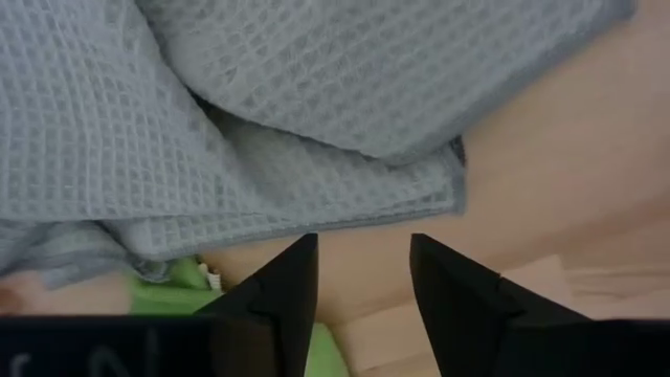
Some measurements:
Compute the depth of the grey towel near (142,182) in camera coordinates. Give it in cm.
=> Estimated at 16.0 centimetres.
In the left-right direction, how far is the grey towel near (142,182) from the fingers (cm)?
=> Approximately 10.3 centimetres to the left.
